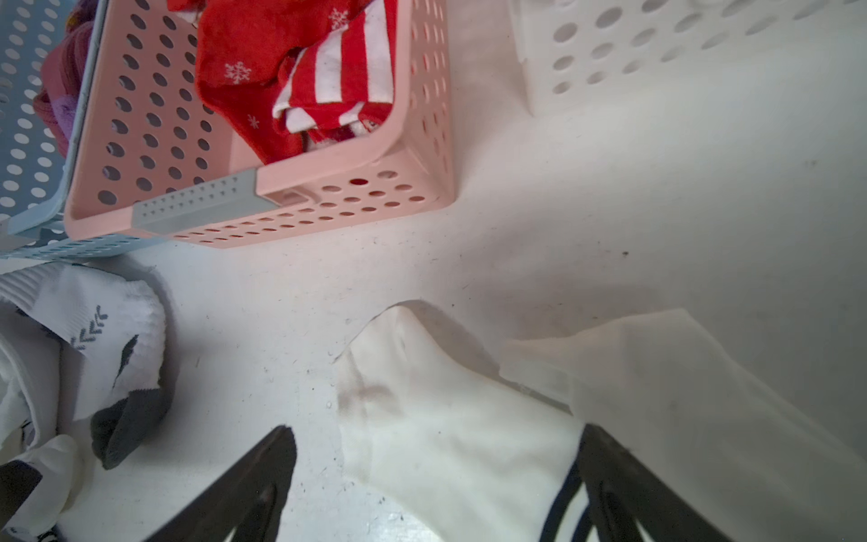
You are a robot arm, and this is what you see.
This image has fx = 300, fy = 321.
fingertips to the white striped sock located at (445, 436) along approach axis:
1.7 inches
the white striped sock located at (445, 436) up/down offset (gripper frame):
2.2 inches down
